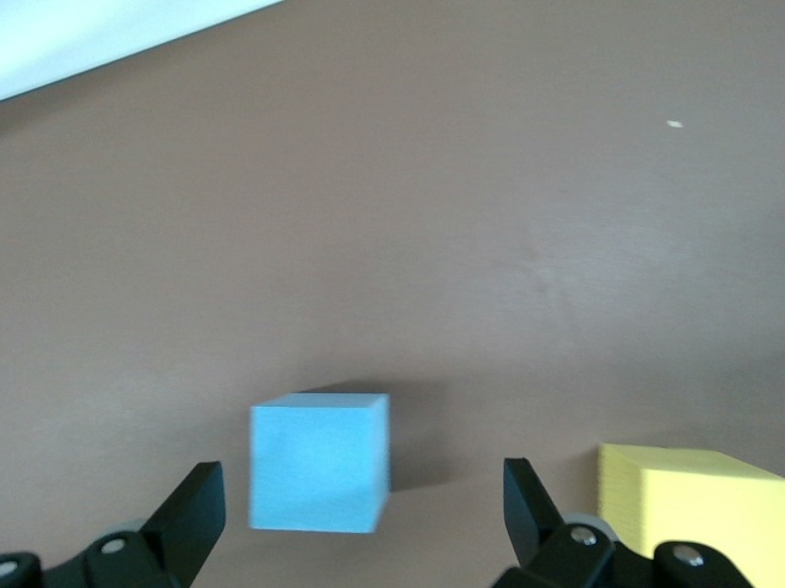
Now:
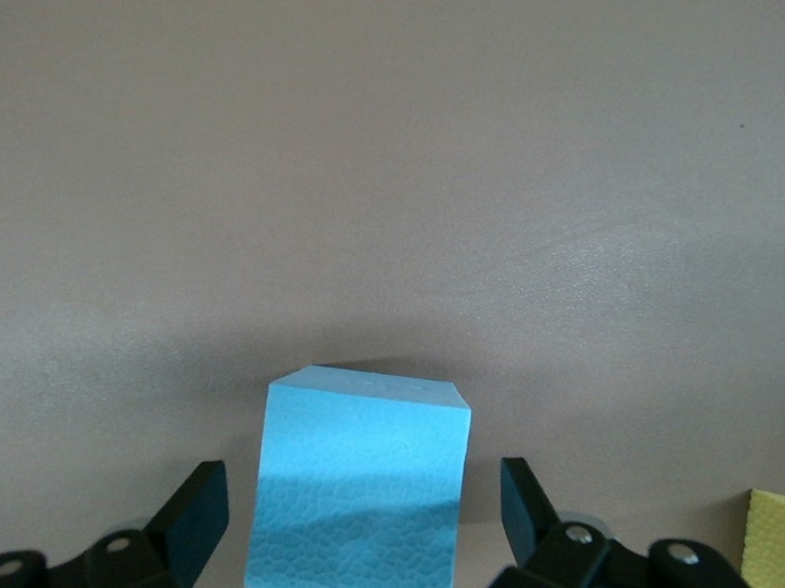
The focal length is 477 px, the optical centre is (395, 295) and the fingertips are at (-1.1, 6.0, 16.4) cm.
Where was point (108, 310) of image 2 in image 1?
[158, 370]
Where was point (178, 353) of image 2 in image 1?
[206, 395]
